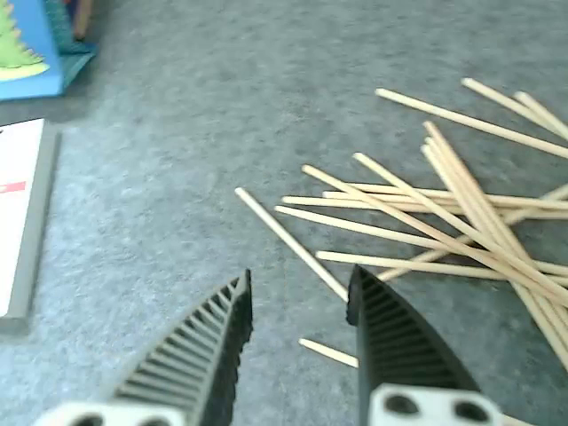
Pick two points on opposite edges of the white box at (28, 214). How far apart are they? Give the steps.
True size ≈ 17.9 cm
Endpoints: (28, 122), (28, 311)
Size in the image = 311 - 122 = 189 px
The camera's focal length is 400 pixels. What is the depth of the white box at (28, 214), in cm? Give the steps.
Depth = focal length × true size / size in the image = 400 × 17.9 / 189 = 37.9 cm
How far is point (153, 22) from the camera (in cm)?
41.4
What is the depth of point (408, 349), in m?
0.094
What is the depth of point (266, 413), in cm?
27.0
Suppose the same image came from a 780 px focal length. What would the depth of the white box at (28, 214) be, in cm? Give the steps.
Depth = focal length × true size / size in the image = 780 × 17.9 / 189 = 73.9 cm
